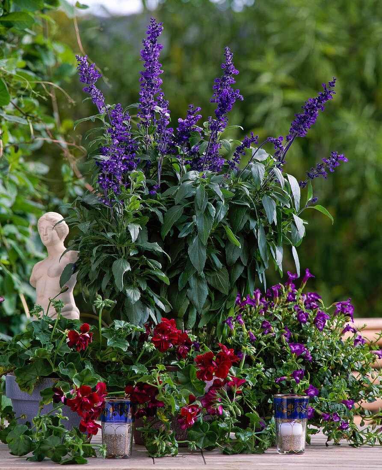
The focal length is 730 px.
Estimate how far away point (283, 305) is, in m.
1.320
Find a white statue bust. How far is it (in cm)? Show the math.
Position in the image: (53, 267)
Endpoints: (51, 212), (56, 317)
Apparent size = sqrt((56 - 51)^2 + (317 - 212)^2) = 105 px
True size: about 19.0 cm
Distance = focal length * true size / apparent size = 730 * 19.0 / 105 = 132.1 cm
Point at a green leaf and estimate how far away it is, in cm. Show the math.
Position in the image: (263, 245)
Endpoints: (260, 224), (266, 267)
Apparent size = sqrt((266 - 260)^2 + (267 - 224)^2) = 43 px
True size: about 7.1 cm
Distance = focal length * true size / apparent size = 730 * 7.1 / 43 = 120.5 cm
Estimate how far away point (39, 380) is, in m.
1.137
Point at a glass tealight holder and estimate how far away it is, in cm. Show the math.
Position in the image: (291, 422)
Endpoints: (290, 453), (291, 395)
Apparent size = sqrt((291 - 290)^2 + (453 - 395)^2) = 58 px
True size: about 9.1 cm
Distance = focal length * true size / apparent size = 730 * 9.1 / 58 = 114.5 cm
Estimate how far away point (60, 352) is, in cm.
111.8
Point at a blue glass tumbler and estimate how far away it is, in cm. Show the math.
Position in the image: (117, 427)
Endpoints: (117, 398), (118, 458)
Apparent size = sqrt((118 - 117)^2 + (458 - 398)^2) = 60 px
True size: about 9.0 cm
Distance = focal length * true size / apparent size = 730 * 9.0 / 60 = 109.5 cm
